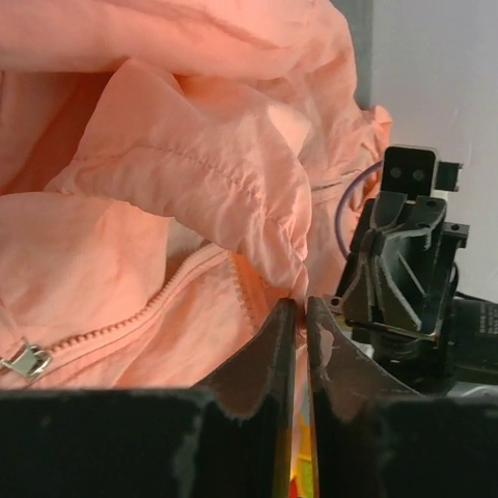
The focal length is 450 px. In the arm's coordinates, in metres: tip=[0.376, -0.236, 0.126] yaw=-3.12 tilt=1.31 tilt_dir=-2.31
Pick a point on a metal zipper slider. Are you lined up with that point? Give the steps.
Metal zipper slider: pixel (31, 360)
Spot straight below the gripper: (90, 288)
Offset right in the image ≈ -0.019 m
Offset up in the image ≈ -0.026 m
Image right, in the arm's axes = (cos(yaw), sin(yaw)) = (cos(-3.12), sin(-3.12)) = (-1.000, -0.022)
Image up, in the arm's axes = (-sin(yaw), cos(yaw)) = (0.022, -1.000)
Move = offset right × image right + offset up × image up = -0.019 × (-1.000, -0.022) + (-0.026) × (0.022, -1.000) = (0.018, 0.026) m
New position = tip + move = (0.376, -0.236) + (0.018, 0.026) = (0.394, -0.210) m
Length of the move = √(0.018² + 0.026²) = 0.032 m
Lined up (within 0.02 m)? 0.032 ≥ 0.02, so no
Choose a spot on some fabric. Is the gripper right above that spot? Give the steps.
Fabric: pixel (177, 137)
Spot straight below the gripper: (90, 288)
Offset right in the image ≈ -0.001 m
Offset up in the image ≈ 0.058 m
Image right, in the arm's axes = (cos(yaw), sin(yaw)) = (cos(-3.12), sin(-3.12)) = (-1.000, -0.022)
Image up, in the arm's axes = (-sin(yaw), cos(yaw)) = (0.022, -1.000)
Move = offset right × image right + offset up × image up = -0.001 × (-1.000, -0.022) + 0.058 × (0.022, -1.000) = (0.002, -0.058) m
New position = tip + move = (0.376, -0.236) + (0.002, -0.058) = (0.378, -0.294) m
Length of the move = √(0.002² + (-0.058)²) = 0.058 m
Lined up (within 0.02 m)? 0.058 ≥ 0.02, so no
